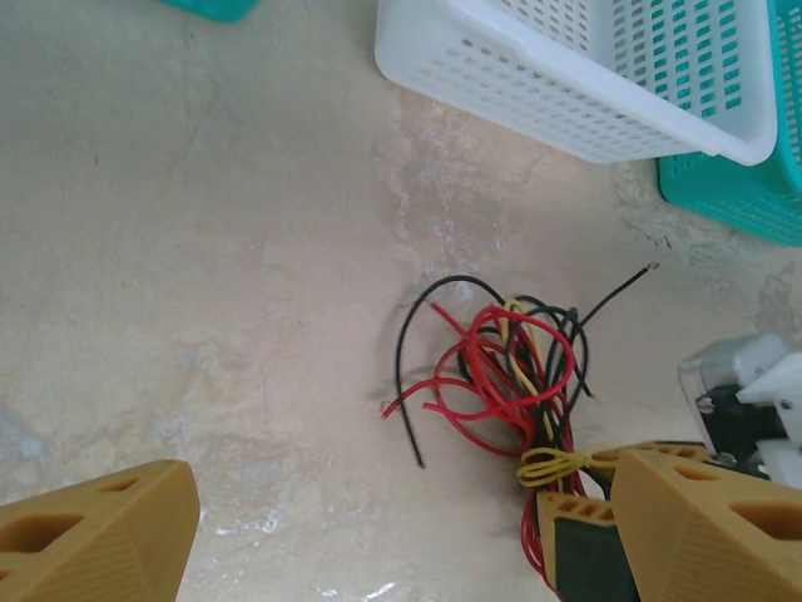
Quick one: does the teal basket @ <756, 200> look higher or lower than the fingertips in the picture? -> In the picture, the teal basket @ <756, 200> appears higher than the fingertips.
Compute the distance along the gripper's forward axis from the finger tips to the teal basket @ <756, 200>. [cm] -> About 27.4cm along the axis.
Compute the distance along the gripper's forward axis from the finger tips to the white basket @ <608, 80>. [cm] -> About 17.4cm along the axis.
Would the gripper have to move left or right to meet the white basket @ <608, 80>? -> My answer: right.
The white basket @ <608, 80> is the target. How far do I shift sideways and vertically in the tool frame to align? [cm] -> The gripper should go 9.5cm right and 6.4cm up.
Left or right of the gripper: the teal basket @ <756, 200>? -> Right, judging by the image.
